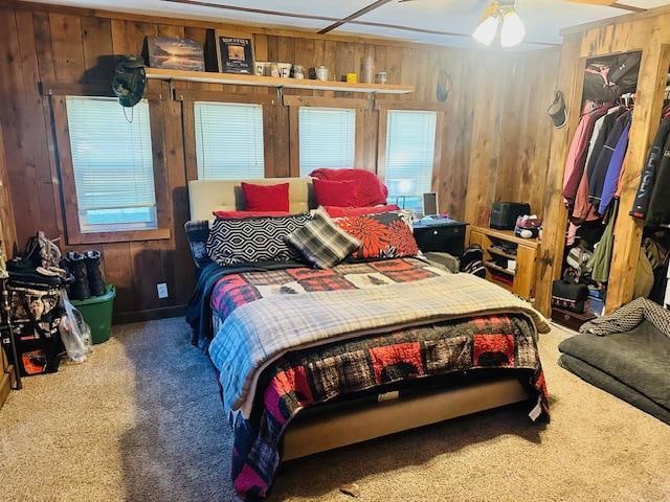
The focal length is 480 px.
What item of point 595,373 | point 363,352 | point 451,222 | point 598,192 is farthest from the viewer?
point 451,222

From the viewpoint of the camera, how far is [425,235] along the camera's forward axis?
4234 mm

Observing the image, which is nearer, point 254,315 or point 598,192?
point 254,315

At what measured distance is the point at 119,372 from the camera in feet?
10.0

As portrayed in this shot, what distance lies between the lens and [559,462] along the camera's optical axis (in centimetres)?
223

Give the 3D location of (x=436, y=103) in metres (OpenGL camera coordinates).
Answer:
(0.96, 1.41, -4.54)

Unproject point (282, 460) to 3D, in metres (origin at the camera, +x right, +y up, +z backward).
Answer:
(-0.22, -0.88, -2.00)

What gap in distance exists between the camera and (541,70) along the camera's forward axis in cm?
441

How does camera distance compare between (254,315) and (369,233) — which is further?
(369,233)

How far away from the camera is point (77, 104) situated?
3453 mm

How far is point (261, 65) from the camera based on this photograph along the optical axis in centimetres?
381

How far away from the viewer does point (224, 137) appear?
3.90 meters

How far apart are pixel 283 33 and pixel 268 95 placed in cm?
50

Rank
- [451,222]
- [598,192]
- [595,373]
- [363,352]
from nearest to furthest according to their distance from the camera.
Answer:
[363,352] < [595,373] < [598,192] < [451,222]

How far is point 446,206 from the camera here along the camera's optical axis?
4848 mm

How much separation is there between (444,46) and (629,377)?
3.17 m

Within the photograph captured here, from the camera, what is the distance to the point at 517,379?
98.2 inches

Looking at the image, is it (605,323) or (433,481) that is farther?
(605,323)

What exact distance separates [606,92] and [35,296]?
4.22 meters

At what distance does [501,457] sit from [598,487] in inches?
15.8

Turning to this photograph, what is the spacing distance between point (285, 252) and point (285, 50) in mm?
1778

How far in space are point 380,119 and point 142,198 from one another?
2.17m

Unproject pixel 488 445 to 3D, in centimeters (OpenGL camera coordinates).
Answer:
(76, -96, -236)
